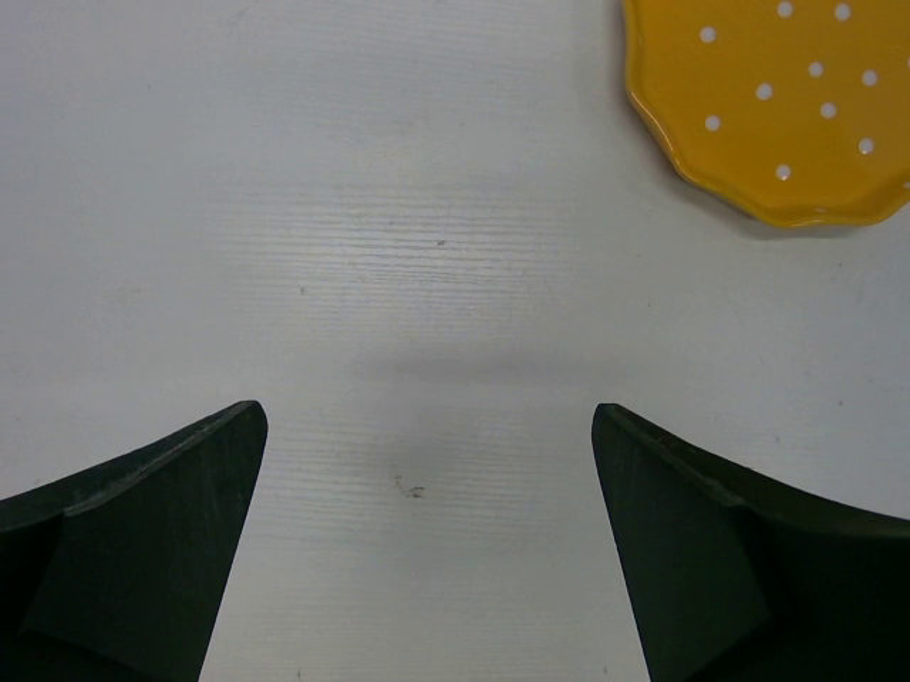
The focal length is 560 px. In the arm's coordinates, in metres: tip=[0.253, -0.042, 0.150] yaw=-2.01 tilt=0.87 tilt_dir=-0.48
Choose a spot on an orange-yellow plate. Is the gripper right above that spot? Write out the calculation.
Orange-yellow plate: at (775, 103)
Spot straight below the gripper: (423, 379)
Gap right in the picture ≈ 0.175 m
Gap up in the picture ≈ 0.141 m
Picture right, in the arm's axes = (cos(yaw), sin(yaw)) = (cos(-2.01), sin(-2.01)) = (-0.425, -0.905)
Picture up, in the arm's axes = (-sin(yaw), cos(yaw)) = (0.905, -0.425)
Move = gap right × picture right + gap up × picture up = 0.175 × (-0.425, -0.905) + 0.141 × (0.905, -0.425) = (0.053, -0.218) m
Target = tip + move = (0.253, -0.042) + (0.053, -0.218) = (0.306, -0.260) m
Length of the move = √(0.053² + (-0.218)²) = 0.224 m
Lined up (within 0.02 m)? 0.224 ≥ 0.02, so no
